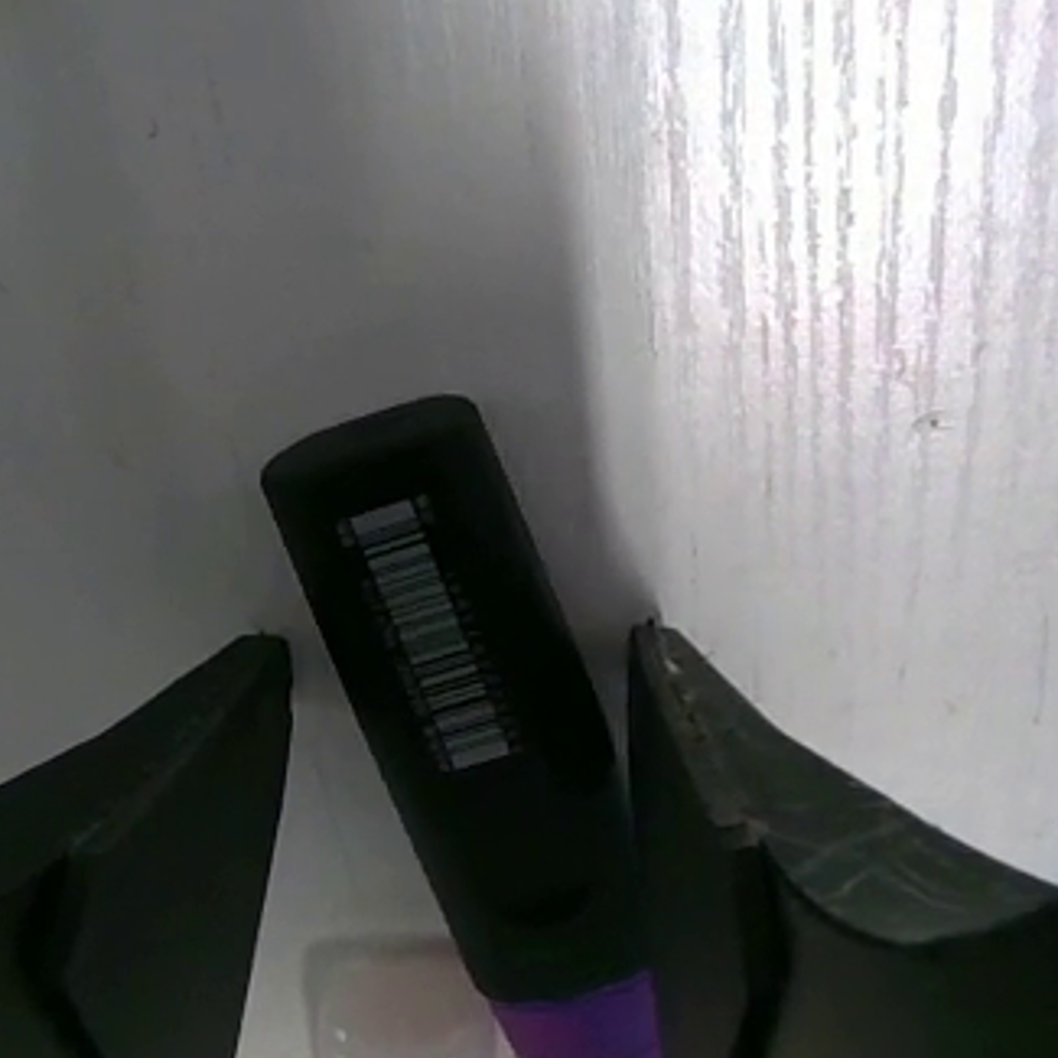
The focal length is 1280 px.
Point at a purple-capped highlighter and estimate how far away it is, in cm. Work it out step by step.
Pixel: (402, 525)
Opposite edges: (409, 827), (610, 743)
Apparent span = √((610 − 409)² + (827 − 743)²) = 218 px
Physical span ≈ 2.4 cm
Depth = focal length × physical span / apparent span = 1280 × 2.4 / 218 = 14.1 cm
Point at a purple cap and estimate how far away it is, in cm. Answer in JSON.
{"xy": [590, 1056], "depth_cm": 15.1}
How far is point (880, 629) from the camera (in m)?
0.148
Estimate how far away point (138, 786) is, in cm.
9.5
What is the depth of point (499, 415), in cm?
13.6
